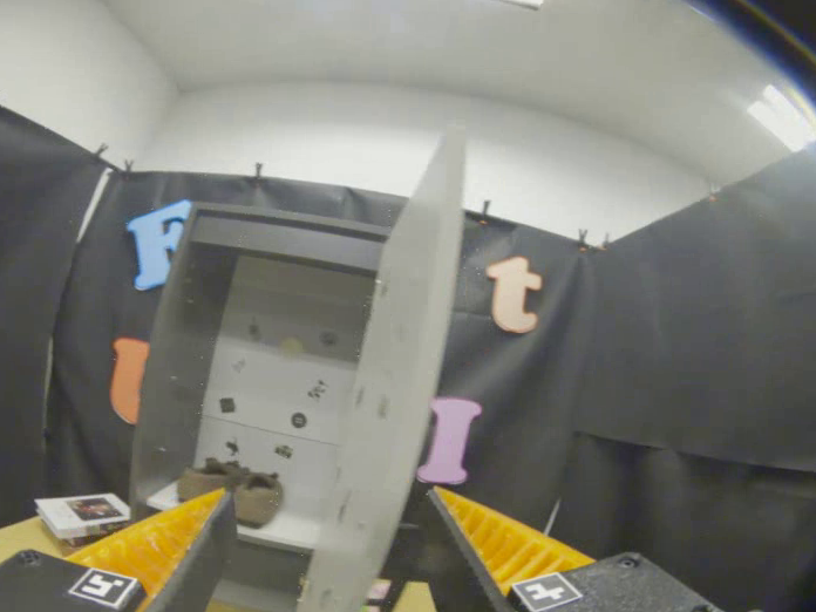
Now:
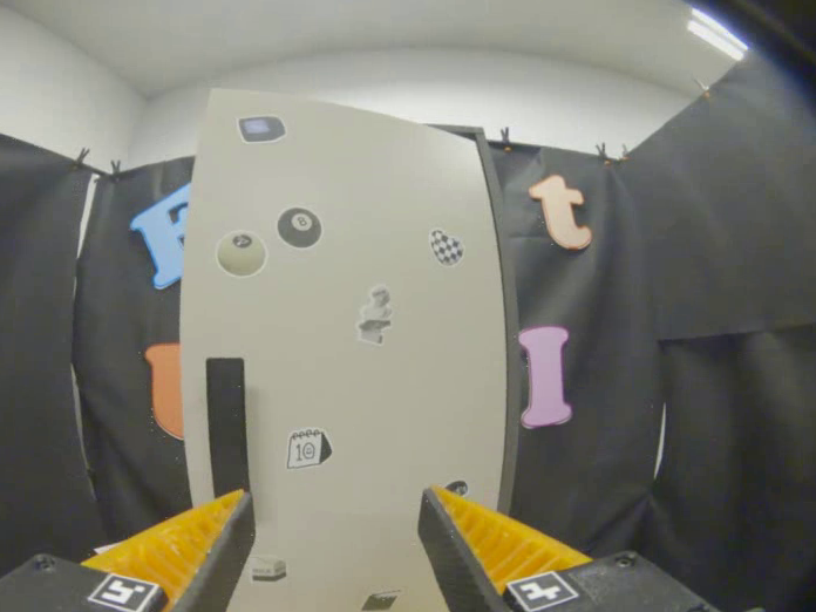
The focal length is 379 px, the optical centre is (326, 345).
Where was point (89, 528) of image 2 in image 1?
[34, 478]
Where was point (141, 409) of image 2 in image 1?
[102, 390]
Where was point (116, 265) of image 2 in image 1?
[107, 258]
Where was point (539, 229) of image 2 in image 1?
[484, 308]
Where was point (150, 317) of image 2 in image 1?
[126, 311]
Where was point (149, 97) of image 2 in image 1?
[183, 91]
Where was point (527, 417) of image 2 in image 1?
[422, 472]
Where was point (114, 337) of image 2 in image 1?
[92, 322]
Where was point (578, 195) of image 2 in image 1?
[537, 280]
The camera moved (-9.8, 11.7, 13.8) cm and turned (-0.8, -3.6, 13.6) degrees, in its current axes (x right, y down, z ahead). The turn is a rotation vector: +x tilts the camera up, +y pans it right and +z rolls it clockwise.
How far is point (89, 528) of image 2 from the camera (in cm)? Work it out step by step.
Same point in image 1: (34, 478)
Lens distortion: too large to triangulate
Depth by eye ≈ 95.8 cm
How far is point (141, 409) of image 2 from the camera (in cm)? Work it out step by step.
Same point in image 1: (102, 390)
Lens distortion: too large to triangulate
Depth by eye ≈ 105.5 cm
